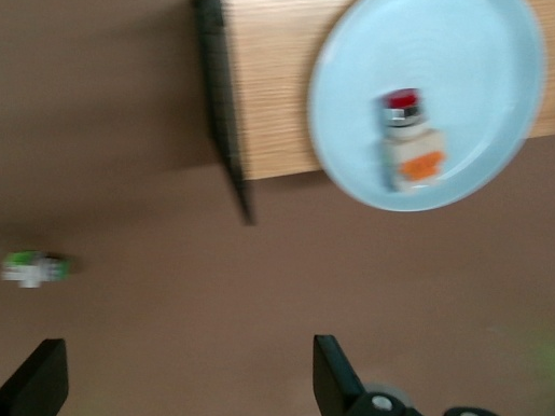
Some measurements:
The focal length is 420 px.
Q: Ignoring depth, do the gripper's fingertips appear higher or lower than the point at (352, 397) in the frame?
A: In the frame, the gripper's fingertips appear higher than the point at (352, 397).
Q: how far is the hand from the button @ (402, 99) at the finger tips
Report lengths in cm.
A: About 26.1 cm straight-line.
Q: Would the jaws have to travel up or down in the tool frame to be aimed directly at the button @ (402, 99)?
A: The gripper should go up.
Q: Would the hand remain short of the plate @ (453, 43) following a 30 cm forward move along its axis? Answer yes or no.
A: No
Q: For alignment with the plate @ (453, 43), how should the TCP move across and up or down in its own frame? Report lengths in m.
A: You'd move 0.191 m right and 0.160 m up.
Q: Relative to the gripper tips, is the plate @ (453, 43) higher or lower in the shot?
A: The plate @ (453, 43) is higher in the shot.
